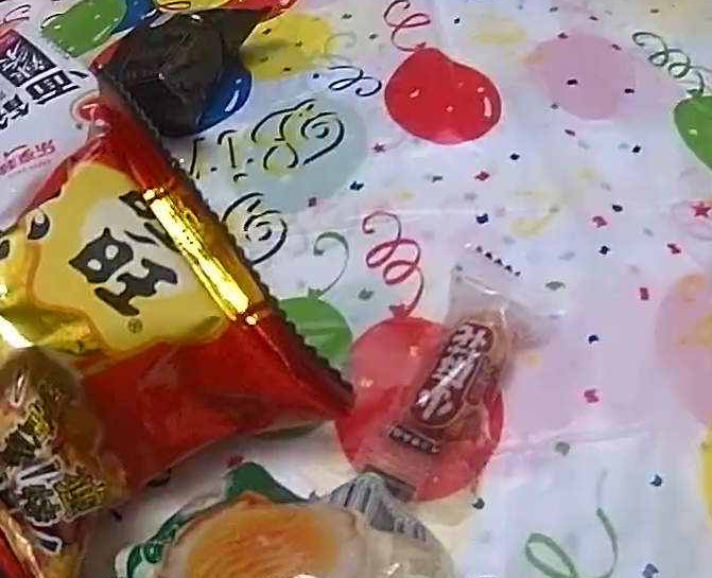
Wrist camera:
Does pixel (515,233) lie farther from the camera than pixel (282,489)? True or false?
true
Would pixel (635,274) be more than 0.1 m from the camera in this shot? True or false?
true
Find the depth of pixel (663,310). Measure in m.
~0.20 m
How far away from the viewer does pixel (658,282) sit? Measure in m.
~0.20 m
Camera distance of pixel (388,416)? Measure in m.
~0.18 m
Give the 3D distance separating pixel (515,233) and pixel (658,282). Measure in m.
~0.04 m
